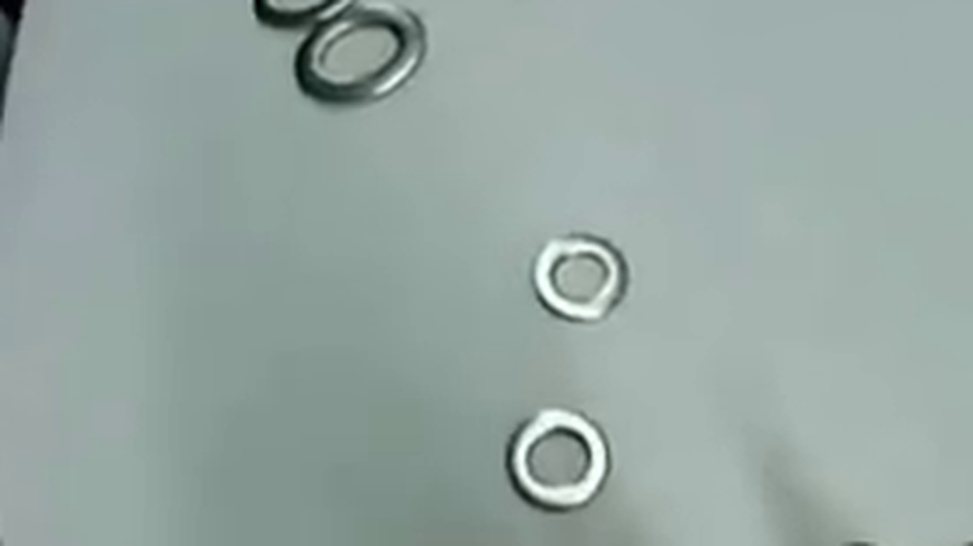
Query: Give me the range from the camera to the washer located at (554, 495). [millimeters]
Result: Around 137 mm.
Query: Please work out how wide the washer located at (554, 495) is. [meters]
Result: Around 0.019 m.
